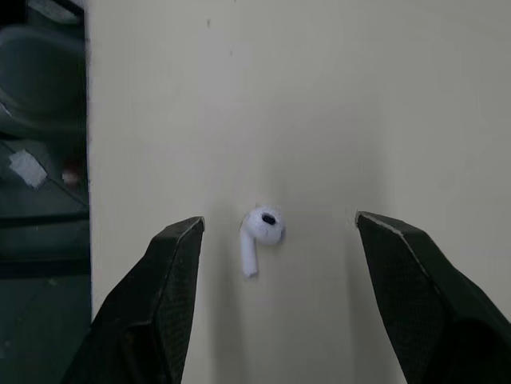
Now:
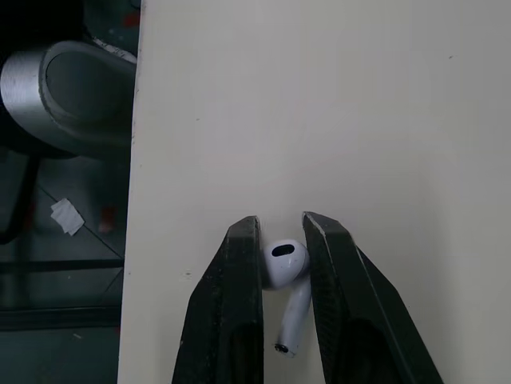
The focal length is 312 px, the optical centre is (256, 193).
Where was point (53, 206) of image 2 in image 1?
[10, 157]
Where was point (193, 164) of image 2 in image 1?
[149, 178]
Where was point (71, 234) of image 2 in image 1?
[34, 186]
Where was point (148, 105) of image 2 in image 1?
[107, 123]
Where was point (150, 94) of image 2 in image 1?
[107, 112]
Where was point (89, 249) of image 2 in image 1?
[55, 201]
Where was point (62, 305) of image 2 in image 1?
[33, 255]
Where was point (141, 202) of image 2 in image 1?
[106, 210]
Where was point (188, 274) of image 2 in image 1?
hidden
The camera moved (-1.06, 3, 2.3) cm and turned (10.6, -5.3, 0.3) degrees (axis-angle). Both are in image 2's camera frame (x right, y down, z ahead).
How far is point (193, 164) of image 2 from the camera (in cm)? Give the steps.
Match in image 1: (149, 178)
Lens distortion: small
Without the rotation = (149, 178) rotated by (-10.6, 5.3, -0.3) degrees = (180, 236)
Parallax in y = 236 - 164 = 72 px
Pixels from centre = 236 - 193 = 43 px
Depth = (focal length · move down - pixels from centre · move ahead) / parallax = (312 · 3 - 43 · 2.3) / 72 = (936 - 98.9) / 72 = 837.1 / 72 = 11.6 cm
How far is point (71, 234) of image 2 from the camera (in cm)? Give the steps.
Match in image 1: (34, 186)
Lens distortion: small
Without the rotation = (34, 186) rotated by (-10.6, 5.3, -0.3) degrees = (73, 244)
Parallax in y = 244 - 234 = 10 px
Pixels from centre = 244 - 193 = 51 px
Depth = (focal length · move down - pixels from centre · move ahead) / parallax = (312 · 3 - 51 · 2.3) / 10 = (936 - 117.3) / 10 = 818.7 / 10 = 81.9 cm
